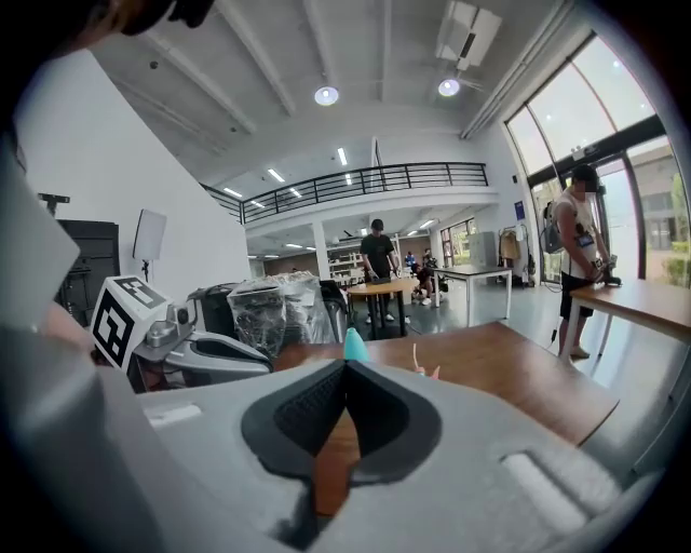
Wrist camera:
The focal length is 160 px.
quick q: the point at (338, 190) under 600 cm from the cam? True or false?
True
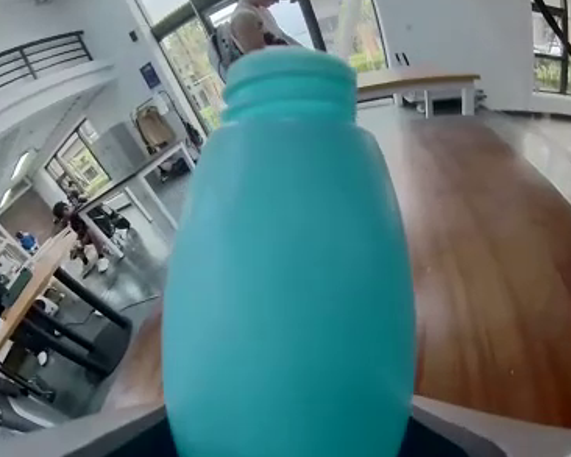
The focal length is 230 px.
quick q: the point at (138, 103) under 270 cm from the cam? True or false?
False
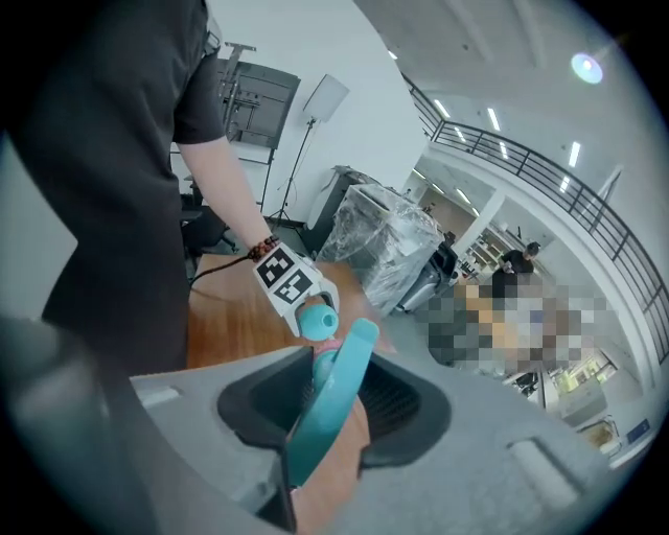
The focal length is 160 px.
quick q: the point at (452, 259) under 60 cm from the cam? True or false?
False
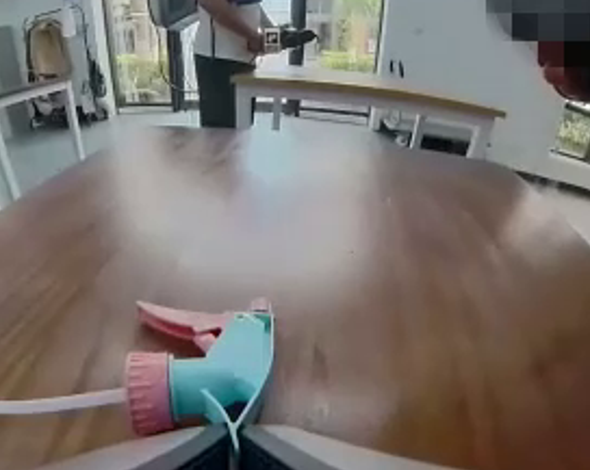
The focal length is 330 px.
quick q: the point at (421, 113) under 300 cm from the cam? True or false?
True
